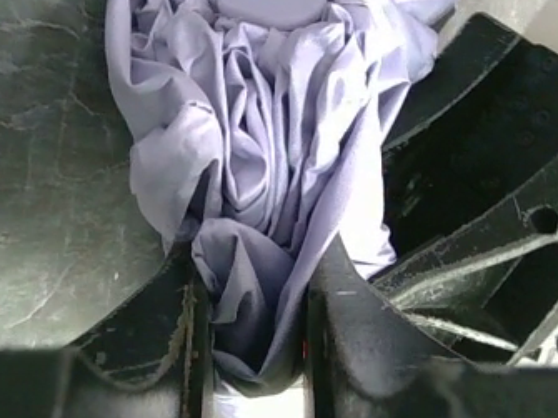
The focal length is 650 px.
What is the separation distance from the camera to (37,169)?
132mm

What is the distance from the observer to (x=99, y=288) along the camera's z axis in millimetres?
166

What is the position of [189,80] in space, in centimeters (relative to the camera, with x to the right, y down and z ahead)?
(-1.7, -2.5, 12.5)

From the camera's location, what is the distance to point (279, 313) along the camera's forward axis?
0.310 feet

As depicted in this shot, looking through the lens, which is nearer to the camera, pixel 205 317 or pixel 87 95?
pixel 205 317

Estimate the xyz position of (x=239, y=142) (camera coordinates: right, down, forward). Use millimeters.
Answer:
(-7, -13, 122)

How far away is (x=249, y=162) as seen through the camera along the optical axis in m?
0.122

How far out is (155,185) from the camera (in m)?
0.124

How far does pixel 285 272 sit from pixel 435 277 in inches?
2.51

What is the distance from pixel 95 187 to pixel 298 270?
0.199 ft

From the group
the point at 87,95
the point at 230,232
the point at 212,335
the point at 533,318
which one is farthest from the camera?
the point at 533,318

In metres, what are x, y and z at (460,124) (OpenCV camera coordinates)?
(0.059, -0.028, 0.211)

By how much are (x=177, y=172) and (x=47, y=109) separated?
3.2 centimetres

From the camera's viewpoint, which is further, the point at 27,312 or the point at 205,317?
the point at 27,312

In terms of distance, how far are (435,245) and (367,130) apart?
50 millimetres

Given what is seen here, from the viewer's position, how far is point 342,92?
126 millimetres

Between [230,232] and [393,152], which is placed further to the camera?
[393,152]

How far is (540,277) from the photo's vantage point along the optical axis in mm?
188

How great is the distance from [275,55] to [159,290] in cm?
5.3

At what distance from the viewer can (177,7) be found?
5.41 inches

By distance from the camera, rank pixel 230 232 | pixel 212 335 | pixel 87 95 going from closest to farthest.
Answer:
pixel 212 335 < pixel 230 232 < pixel 87 95

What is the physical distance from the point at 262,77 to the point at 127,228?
0.062 meters

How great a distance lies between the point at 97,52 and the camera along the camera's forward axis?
13.4 centimetres
